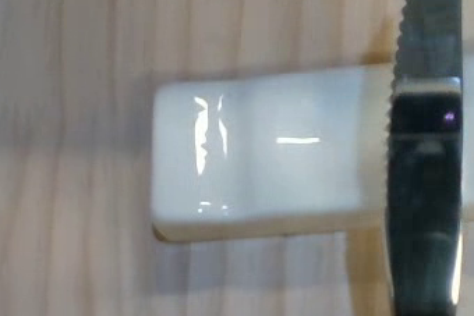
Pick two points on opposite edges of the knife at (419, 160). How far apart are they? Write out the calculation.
Real size ≈ 1.4 cm
Opposite edges: (388, 160), (461, 161)
Size in the image = √((461 - 388)² + (161 - 160)²) = 73 px
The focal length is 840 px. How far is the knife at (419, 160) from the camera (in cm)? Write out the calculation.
Depth = focal length × real size / size in the image = 840 × 1.4 / 73 = 16.1 cm
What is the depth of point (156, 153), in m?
0.229
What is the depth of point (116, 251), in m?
0.247
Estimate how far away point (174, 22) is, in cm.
25.7
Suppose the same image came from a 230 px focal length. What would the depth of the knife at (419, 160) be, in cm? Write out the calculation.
Depth = focal length × real size / size in the image = 230 × 1.4 / 73 = 4.4 cm
